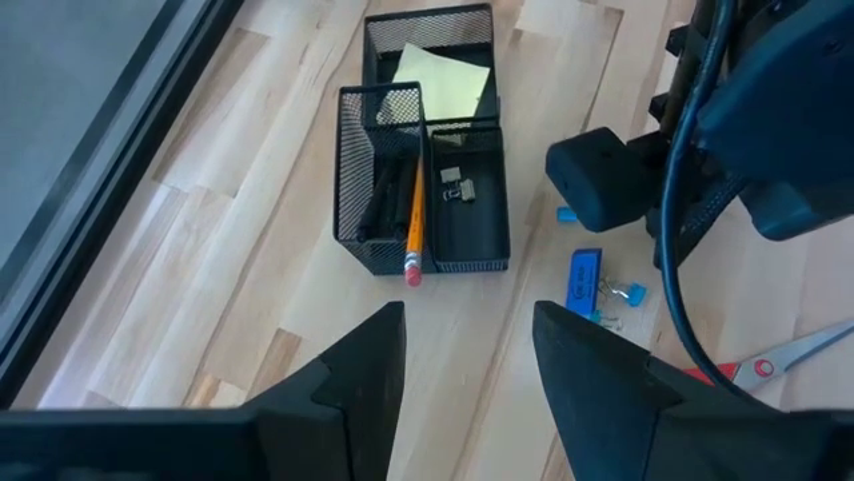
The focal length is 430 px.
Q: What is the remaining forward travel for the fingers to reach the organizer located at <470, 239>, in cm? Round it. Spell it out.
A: twenty-two centimetres
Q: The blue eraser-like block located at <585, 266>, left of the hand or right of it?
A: right
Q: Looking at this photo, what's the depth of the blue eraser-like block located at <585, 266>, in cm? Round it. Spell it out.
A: thirty-one centimetres
